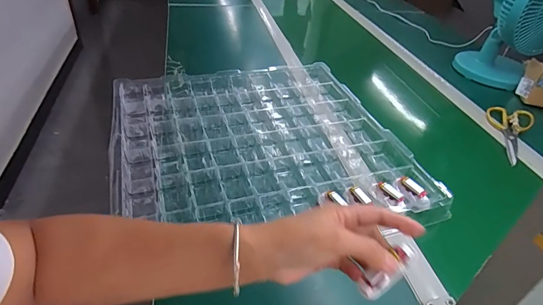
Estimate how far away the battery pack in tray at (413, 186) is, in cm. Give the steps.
Edges: (400, 178), (425, 195)
Actual size ≈ 4.6 cm
Apparent size = √((425 − 400)² + (195 − 178)²) = 30 px
Focal length ≈ 350 px
Distance = focal length × actual size ÷ apparent size = 350 × 4.6 ÷ 30 = 53.7 cm
